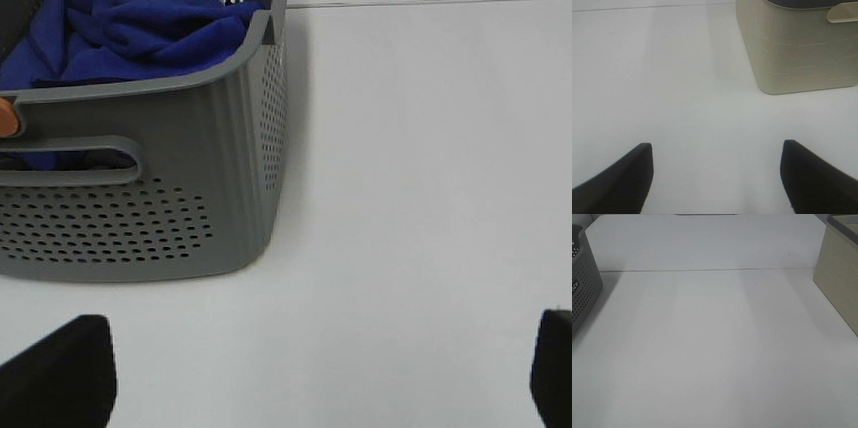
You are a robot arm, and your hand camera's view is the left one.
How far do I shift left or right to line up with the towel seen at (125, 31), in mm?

168 mm left to line up with the towel seen at (125, 31).

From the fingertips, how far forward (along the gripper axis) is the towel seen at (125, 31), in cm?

41.3 cm.

